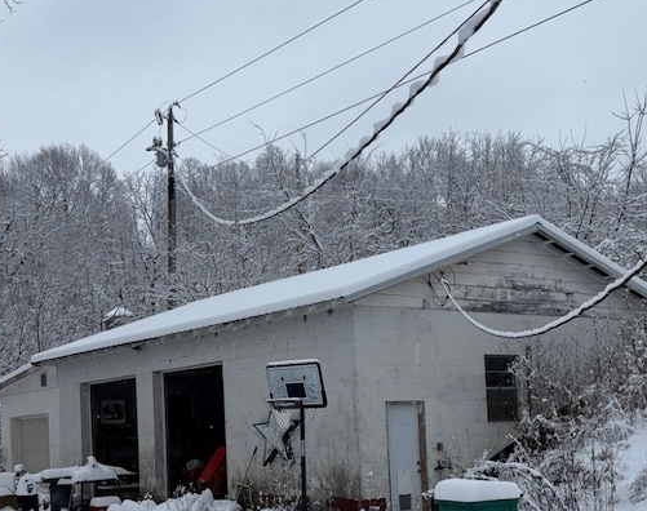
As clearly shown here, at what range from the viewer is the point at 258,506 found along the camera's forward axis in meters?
15.1

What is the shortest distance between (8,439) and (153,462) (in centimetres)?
772

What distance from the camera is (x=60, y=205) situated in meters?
44.5

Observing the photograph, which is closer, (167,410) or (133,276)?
(167,410)

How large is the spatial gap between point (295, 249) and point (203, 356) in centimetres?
1628

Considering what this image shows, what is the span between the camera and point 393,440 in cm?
1403

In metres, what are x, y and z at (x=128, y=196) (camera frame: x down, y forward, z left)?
(-2.77, 45.32, 9.19)

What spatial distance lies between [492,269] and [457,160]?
2610 centimetres

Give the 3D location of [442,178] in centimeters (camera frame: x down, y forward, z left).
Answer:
(-320, 4029, -493)

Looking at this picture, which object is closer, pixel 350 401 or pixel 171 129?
pixel 350 401

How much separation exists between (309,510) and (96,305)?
971 inches

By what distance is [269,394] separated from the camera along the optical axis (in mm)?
15241

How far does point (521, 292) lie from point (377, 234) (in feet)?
61.1

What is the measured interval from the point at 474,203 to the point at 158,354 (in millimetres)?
19271

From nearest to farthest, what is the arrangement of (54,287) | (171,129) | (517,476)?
(517,476) < (171,129) < (54,287)

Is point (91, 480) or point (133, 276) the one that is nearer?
point (91, 480)

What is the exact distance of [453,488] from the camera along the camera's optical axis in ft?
25.3

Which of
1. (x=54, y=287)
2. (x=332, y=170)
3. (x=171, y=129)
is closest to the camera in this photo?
(x=332, y=170)

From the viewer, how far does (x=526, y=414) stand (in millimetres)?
15177

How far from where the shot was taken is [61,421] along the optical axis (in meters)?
21.5

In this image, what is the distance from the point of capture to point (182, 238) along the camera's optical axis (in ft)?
126

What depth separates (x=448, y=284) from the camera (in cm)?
1501

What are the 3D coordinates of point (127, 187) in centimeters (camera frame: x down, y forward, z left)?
(-324, 4599, 939)
